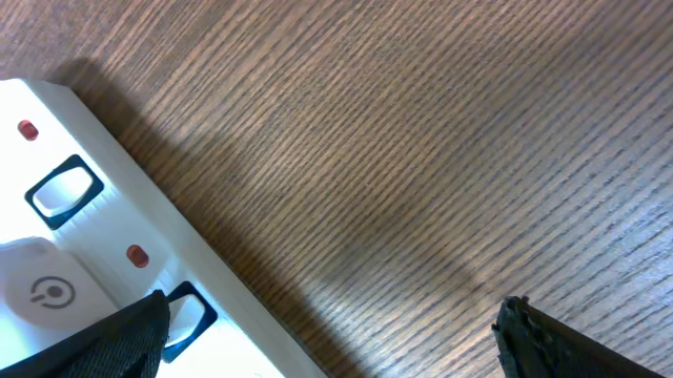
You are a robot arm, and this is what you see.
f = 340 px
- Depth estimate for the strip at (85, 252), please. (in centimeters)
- Approx. 10.5 cm
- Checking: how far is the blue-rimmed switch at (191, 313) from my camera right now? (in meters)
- Approx. 0.104 m
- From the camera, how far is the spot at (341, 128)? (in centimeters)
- Approx. 11.2 cm
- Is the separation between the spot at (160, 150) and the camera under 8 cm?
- No
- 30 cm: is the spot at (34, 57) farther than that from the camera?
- No
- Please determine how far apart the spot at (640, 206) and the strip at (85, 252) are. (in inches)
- Approx. 6.5 in
